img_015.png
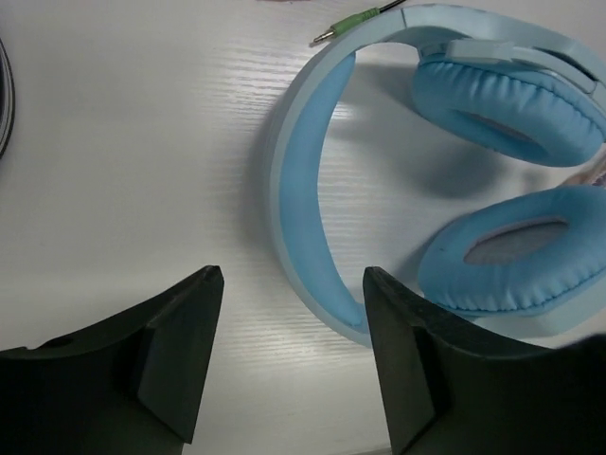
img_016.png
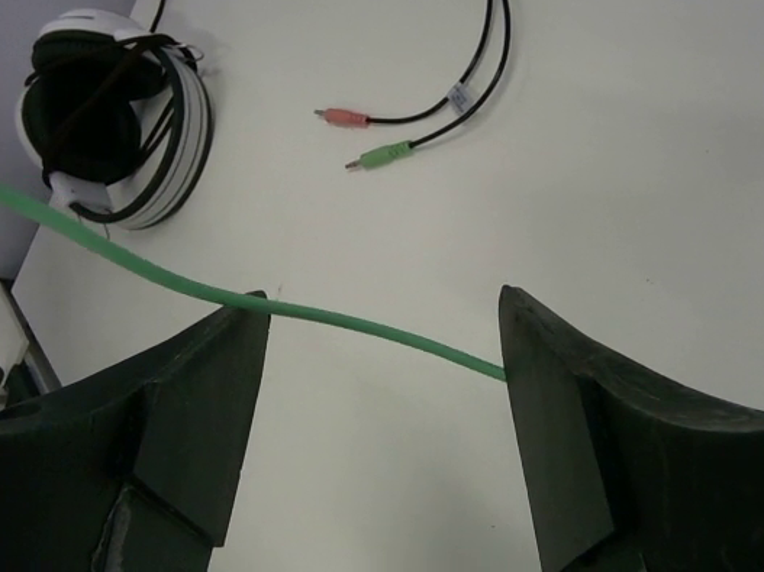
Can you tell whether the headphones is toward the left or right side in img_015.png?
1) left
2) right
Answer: 2
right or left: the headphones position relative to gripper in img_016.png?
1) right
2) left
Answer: 2
